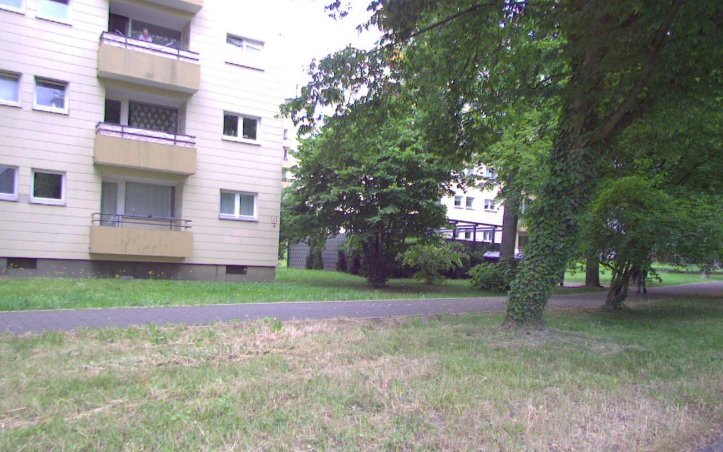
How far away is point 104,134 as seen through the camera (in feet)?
52.4

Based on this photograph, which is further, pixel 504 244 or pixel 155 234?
pixel 504 244

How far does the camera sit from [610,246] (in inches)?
442

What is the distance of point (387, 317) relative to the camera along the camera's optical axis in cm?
1028

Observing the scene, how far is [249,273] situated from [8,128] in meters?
8.60

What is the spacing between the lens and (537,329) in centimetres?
866

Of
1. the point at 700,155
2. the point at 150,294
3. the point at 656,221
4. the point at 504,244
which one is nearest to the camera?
the point at 656,221

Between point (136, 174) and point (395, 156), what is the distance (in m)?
8.43

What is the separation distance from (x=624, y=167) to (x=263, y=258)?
11751mm

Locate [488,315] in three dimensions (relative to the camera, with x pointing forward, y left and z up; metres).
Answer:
(11.58, -2.59, -1.78)

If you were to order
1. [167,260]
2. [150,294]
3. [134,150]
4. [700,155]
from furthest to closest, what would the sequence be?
[167,260] → [134,150] → [700,155] → [150,294]

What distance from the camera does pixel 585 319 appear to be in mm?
11147

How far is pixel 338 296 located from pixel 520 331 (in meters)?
5.82

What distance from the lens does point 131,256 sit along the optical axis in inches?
669

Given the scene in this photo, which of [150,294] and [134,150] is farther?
[134,150]

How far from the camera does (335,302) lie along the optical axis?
12445 mm

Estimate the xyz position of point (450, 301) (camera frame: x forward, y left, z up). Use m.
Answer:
(14.16, -2.24, -1.84)

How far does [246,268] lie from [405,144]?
6907 millimetres

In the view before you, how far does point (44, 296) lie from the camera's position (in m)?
10.4

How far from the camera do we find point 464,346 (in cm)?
714

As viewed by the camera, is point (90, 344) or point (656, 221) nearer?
point (90, 344)

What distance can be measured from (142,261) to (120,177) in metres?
2.89

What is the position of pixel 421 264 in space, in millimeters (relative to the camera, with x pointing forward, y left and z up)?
(25768, -2752, -1713)
